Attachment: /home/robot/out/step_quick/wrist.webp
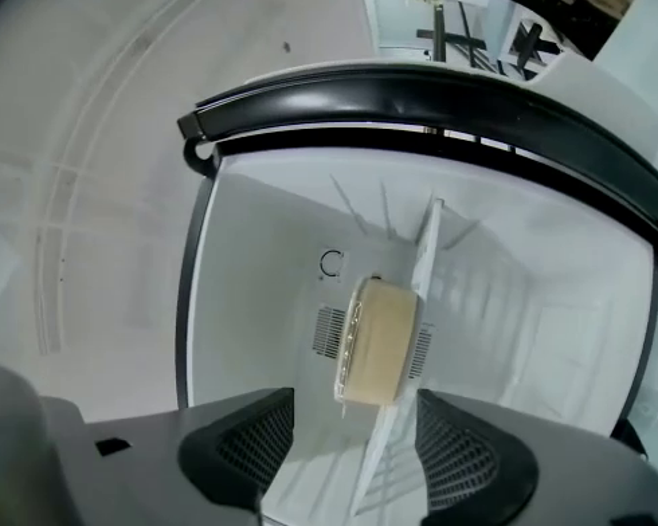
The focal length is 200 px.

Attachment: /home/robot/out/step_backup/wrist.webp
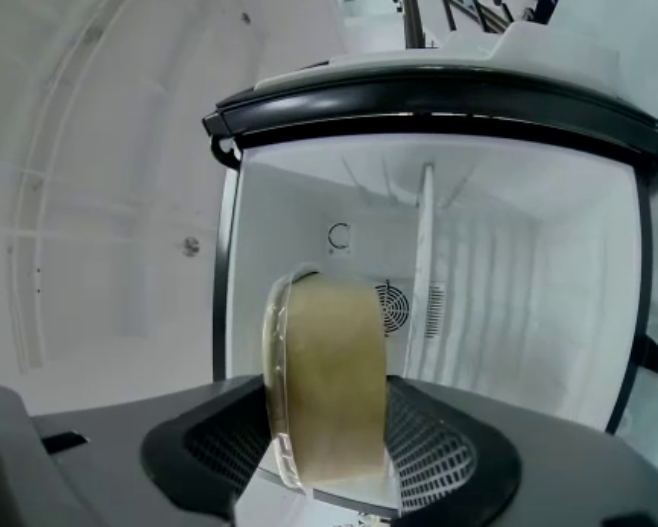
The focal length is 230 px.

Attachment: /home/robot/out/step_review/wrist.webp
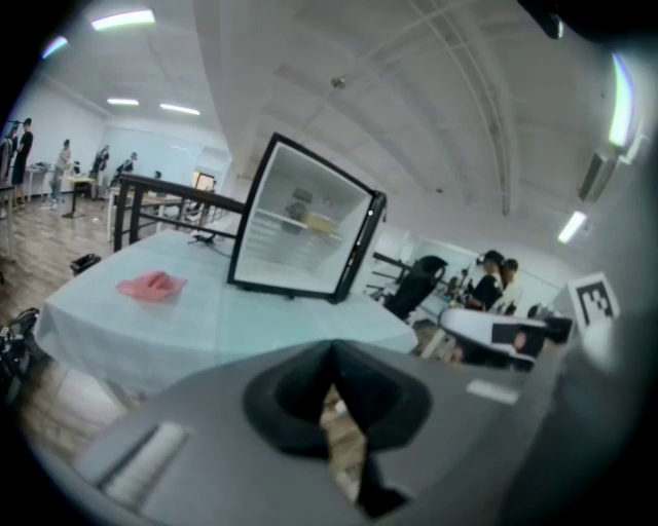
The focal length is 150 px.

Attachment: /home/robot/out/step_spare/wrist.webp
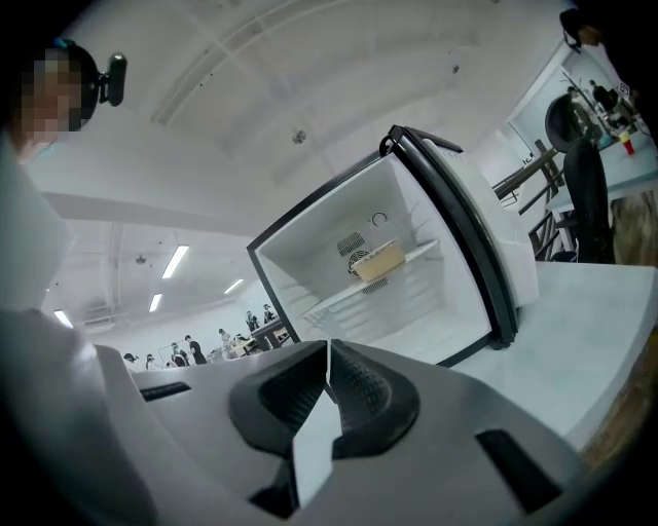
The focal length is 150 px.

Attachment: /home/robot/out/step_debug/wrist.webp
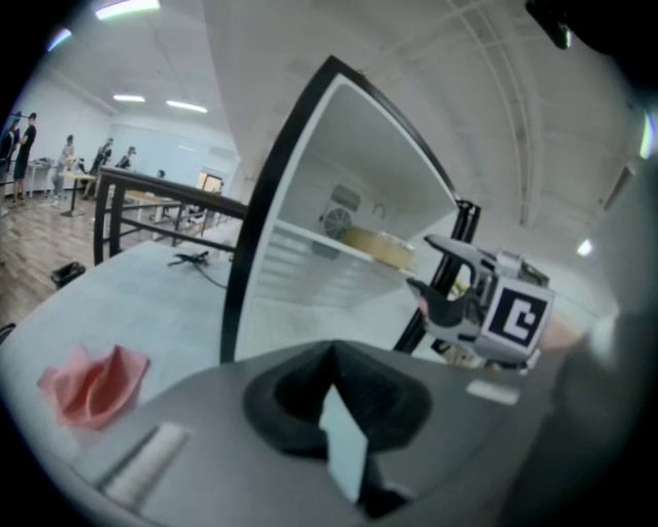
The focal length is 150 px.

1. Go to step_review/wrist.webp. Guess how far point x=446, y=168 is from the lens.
I'd say 264 cm.
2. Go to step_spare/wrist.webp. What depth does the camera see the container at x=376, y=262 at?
That's 29 cm.
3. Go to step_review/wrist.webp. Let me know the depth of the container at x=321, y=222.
Approximately 50 cm.
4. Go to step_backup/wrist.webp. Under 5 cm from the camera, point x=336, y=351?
no
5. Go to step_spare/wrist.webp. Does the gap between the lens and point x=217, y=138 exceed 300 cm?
no
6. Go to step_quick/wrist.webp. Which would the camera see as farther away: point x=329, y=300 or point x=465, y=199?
Probably point x=329, y=300.
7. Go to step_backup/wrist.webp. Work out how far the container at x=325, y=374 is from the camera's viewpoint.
8 cm, roughly.
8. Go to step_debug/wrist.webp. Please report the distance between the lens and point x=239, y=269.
Estimated at 14 cm.
